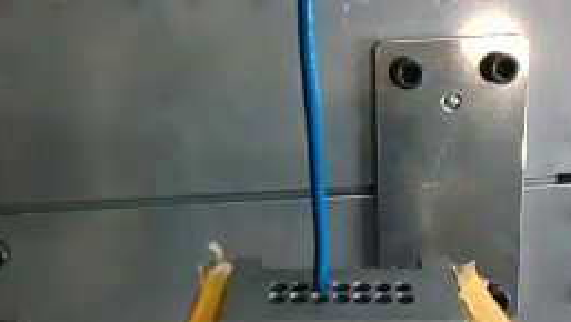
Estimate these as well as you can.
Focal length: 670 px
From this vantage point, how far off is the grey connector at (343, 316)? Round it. 4 inches.
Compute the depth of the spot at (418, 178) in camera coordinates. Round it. 9 inches.
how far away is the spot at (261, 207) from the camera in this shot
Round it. 9 inches.
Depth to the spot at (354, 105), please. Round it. 9 inches.
